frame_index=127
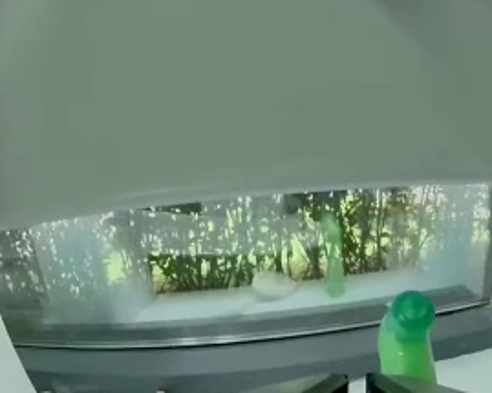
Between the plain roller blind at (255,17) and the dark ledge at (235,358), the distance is 0.448 meters.
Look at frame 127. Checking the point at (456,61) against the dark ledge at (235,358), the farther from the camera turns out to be the dark ledge at (235,358).
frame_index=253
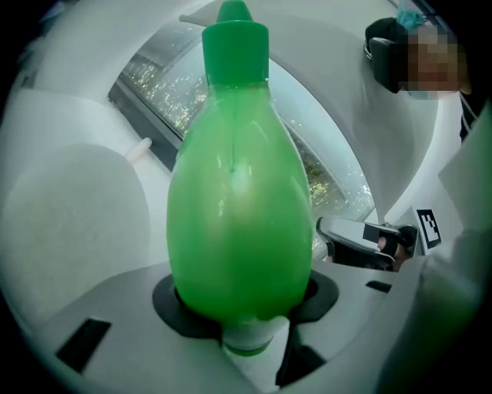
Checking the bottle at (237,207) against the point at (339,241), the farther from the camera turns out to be the point at (339,241).
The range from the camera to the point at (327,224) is 0.118 meters.
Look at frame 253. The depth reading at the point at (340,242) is 0.107 meters.
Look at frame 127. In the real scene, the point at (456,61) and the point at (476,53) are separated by 0.028 meters, point to point.
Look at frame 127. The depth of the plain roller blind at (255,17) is 0.254 meters.
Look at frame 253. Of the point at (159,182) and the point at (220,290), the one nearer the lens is the point at (220,290).
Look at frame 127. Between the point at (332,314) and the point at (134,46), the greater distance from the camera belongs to the point at (332,314).
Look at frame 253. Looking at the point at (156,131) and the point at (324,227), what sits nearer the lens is the point at (324,227).
